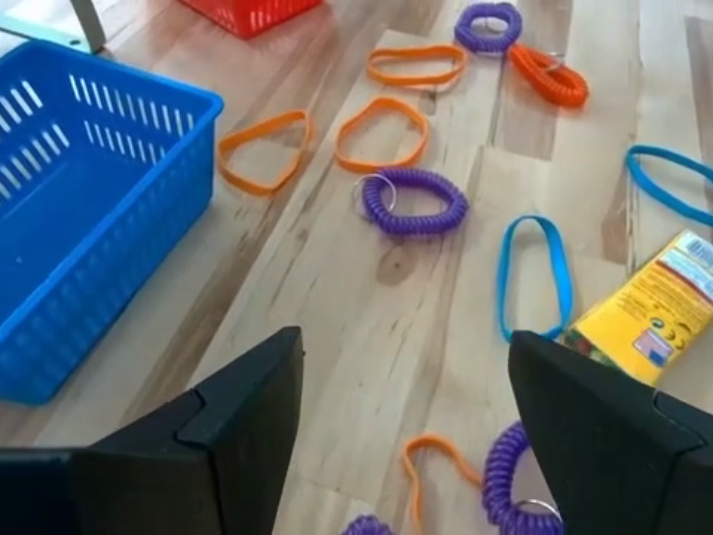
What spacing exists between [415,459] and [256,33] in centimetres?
30.3

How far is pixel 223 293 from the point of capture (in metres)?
0.224

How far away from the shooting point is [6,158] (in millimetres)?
237

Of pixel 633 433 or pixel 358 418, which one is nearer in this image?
pixel 633 433

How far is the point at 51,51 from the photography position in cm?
23.2

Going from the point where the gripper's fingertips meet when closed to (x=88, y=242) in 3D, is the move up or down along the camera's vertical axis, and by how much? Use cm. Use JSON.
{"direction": "up", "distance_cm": 2.8}

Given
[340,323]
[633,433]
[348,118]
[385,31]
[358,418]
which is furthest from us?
[385,31]

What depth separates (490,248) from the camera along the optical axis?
0.798ft

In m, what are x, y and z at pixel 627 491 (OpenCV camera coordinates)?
(0.038, 0.031, 0.066)

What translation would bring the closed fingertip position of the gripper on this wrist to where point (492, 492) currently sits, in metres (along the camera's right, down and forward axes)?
(0.036, 0.059, 0.057)

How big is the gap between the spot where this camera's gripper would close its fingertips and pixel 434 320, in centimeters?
11.3

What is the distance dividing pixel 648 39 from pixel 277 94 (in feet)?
0.940

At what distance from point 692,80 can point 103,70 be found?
1.230 ft

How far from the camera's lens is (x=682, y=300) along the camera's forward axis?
0.213 m

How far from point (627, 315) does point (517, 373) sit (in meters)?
0.136

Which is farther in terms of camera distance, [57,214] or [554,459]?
[57,214]

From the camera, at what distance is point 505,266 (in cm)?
23.4

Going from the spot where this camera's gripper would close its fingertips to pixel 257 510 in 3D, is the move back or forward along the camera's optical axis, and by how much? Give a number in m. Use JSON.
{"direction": "back", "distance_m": 0.034}

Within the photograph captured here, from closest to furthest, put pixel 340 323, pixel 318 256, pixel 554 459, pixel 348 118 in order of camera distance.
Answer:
1. pixel 554 459
2. pixel 340 323
3. pixel 318 256
4. pixel 348 118

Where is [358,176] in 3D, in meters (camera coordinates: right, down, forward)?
(0.001, -0.051, 0.269)

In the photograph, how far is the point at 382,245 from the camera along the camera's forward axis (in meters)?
0.242

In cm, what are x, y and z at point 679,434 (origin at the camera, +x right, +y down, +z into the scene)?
(4.2, 2.1, 6.1)

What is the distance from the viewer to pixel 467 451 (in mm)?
187

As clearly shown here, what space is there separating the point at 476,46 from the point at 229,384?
0.337 metres

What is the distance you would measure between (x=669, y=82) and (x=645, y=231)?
15.0 centimetres

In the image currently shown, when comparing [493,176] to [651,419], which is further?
[493,176]

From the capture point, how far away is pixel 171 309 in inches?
8.58
